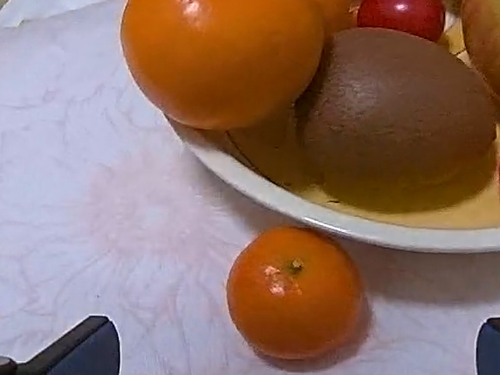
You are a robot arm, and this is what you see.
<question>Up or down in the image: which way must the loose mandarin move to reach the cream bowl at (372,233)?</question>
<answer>up</answer>
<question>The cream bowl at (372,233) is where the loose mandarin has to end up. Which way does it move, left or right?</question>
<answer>right</answer>
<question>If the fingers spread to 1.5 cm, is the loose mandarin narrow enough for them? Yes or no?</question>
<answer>no</answer>
